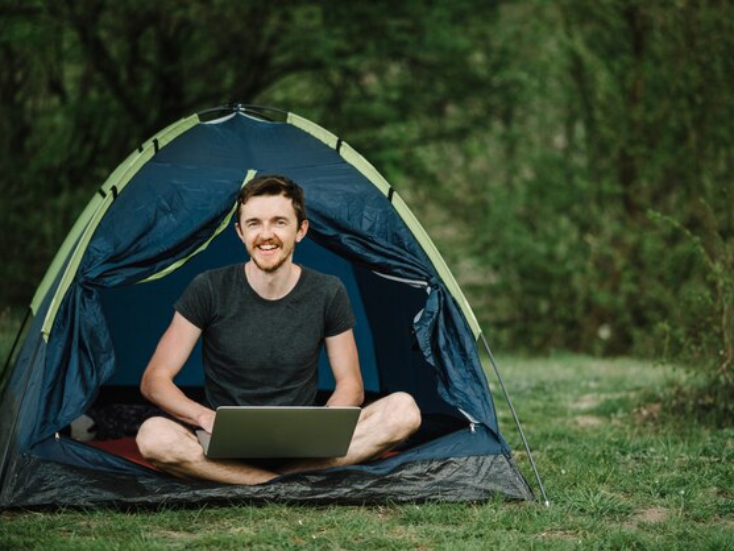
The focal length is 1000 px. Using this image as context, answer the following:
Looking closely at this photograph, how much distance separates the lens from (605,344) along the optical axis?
1075 centimetres

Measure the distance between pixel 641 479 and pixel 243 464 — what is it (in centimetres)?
172

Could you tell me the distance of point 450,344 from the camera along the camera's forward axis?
4.27 m

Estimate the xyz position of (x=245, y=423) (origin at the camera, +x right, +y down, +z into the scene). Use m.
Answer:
(-0.45, 0.55, 3.71)

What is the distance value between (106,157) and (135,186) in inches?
256

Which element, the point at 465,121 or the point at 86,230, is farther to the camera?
the point at 465,121

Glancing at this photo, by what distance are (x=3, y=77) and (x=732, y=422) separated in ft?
26.3

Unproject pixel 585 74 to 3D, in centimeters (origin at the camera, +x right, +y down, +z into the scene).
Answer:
(233, -214, 1066)

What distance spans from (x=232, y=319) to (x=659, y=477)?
1.96m

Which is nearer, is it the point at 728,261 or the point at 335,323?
the point at 335,323

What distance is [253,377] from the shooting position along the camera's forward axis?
4.18m

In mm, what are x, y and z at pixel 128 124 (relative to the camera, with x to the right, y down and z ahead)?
(-2532, -1602, 10696)

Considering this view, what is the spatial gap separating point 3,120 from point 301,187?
674cm

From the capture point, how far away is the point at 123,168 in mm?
4726

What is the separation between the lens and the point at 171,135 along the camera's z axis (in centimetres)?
474

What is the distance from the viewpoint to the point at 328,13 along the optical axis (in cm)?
1026

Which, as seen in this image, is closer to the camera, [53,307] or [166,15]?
[53,307]

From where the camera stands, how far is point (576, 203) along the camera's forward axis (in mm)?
10738

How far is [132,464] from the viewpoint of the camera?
3945mm

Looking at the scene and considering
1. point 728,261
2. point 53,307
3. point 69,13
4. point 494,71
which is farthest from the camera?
point 494,71

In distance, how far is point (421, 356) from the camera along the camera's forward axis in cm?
517

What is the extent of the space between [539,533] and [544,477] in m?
0.76

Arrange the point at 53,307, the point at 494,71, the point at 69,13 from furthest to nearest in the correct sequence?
1. the point at 494,71
2. the point at 69,13
3. the point at 53,307
